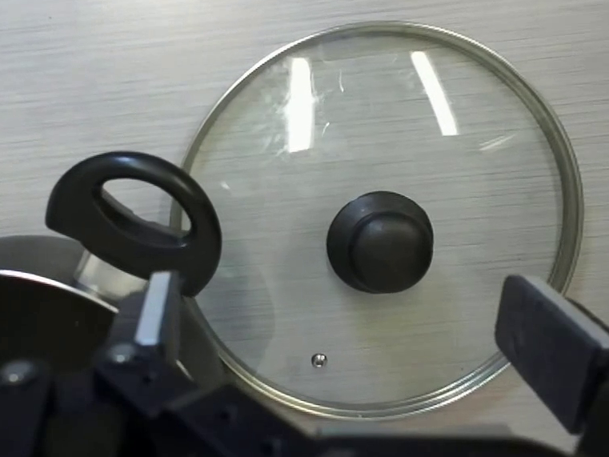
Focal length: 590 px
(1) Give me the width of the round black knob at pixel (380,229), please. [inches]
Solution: Somewhere near 2.4 in.
